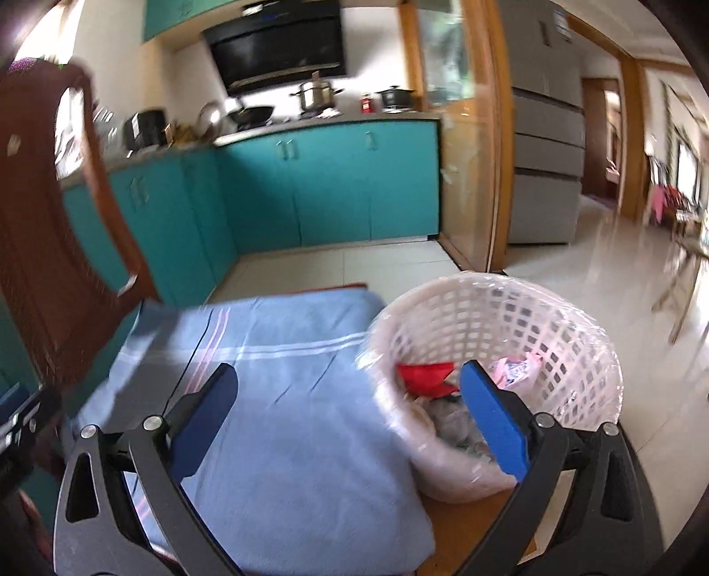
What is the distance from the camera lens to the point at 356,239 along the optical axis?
160.8cm

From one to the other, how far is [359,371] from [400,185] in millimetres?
1369

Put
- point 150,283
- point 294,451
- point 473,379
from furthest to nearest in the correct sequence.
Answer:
point 150,283
point 294,451
point 473,379

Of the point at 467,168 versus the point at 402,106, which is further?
the point at 402,106

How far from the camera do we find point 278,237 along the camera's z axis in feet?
5.154

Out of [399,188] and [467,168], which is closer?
[467,168]

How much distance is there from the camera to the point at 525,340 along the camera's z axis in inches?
13.00

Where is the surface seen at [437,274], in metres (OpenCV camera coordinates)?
(0.430, -0.068, 1.313)

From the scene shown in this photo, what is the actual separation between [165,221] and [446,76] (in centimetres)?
152.7

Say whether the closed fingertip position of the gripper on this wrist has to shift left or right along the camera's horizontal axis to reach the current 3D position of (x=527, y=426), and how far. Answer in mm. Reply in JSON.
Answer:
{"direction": "right", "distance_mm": 54}

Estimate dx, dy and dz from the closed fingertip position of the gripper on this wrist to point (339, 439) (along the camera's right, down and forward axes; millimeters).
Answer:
(-11, 99, 88)

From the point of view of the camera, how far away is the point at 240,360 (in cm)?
31.9

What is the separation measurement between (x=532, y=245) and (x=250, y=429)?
1.868 meters

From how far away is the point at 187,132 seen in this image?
1349mm

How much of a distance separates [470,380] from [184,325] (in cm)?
44.5

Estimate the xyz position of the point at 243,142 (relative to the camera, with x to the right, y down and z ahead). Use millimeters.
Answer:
(-588, -797, 1268)

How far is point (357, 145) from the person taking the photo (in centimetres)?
132.3

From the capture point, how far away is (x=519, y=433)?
0.199 ft

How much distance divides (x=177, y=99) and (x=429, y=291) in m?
2.244

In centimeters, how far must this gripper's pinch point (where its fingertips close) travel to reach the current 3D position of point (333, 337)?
20.9

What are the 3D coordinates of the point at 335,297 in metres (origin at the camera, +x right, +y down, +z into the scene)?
(-0.023, 0.014, 0.402)

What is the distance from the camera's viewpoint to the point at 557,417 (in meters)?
0.247

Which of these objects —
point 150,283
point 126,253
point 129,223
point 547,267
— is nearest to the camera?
point 126,253

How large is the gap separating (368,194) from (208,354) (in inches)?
52.07

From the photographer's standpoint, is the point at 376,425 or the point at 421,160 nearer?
the point at 376,425

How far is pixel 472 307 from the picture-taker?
35.1 cm

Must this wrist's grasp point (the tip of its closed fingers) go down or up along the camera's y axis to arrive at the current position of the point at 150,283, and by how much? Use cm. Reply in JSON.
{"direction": "up", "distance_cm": 4.4}
